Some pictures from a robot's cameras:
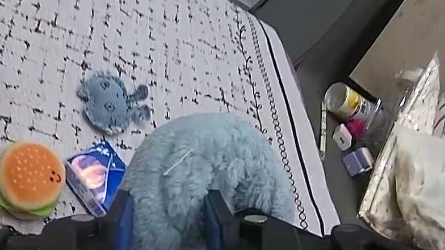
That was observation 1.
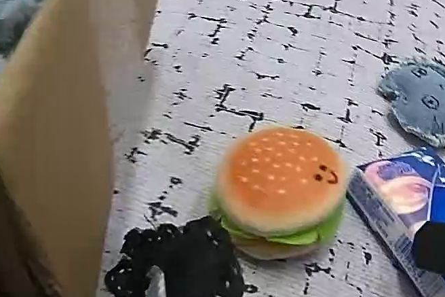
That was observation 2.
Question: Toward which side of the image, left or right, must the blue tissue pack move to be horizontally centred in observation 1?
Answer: right

